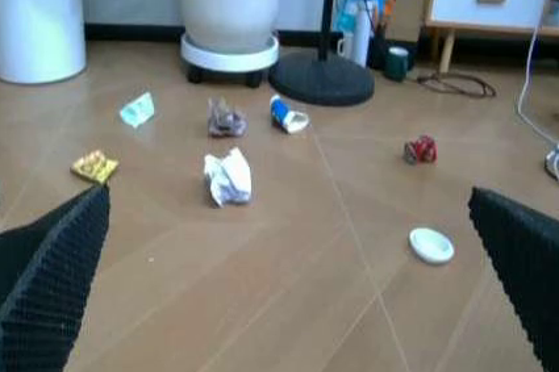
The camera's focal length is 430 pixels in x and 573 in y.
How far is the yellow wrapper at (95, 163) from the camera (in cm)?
114.2
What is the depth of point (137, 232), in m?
0.95
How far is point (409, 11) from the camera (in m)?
1.77
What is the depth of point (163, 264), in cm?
87.8
